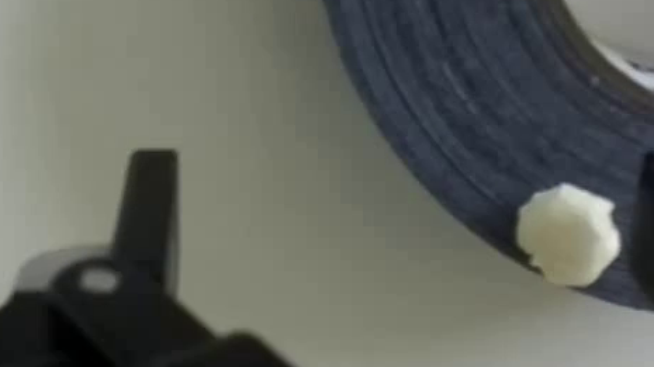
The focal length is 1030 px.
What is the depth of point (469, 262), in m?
0.242
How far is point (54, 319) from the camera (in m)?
0.115
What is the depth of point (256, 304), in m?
0.252
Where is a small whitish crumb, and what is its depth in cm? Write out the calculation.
Location: (564, 225)
Edge pixels: (534, 195), (607, 268)
Span in the image = sqrt((607 - 534)^2 + (268 - 195)^2) = 103 px
Actual span: about 1.7 cm
Distance = focal length * actual span / span in the image = 1030 * 1.7 / 103 = 17.0 cm
